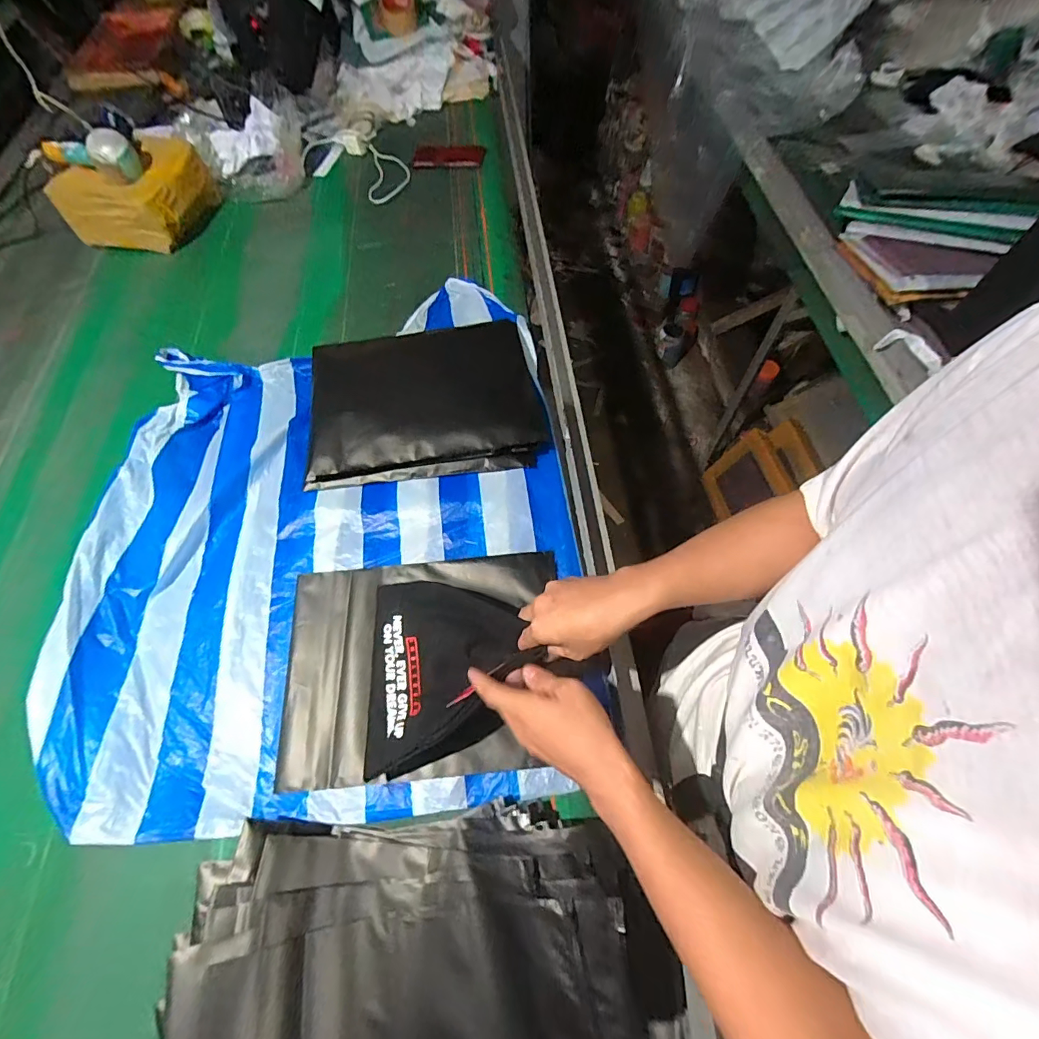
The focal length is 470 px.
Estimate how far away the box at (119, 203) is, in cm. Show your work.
Edges: (44, 192), (220, 192)
Physical span ≈ 36.5 cm
Span in the image = 220 − 44 = 176 px
Depth = focal length × physical span / span in the image = 470 × 36.5 / 176 = 97.5 cm
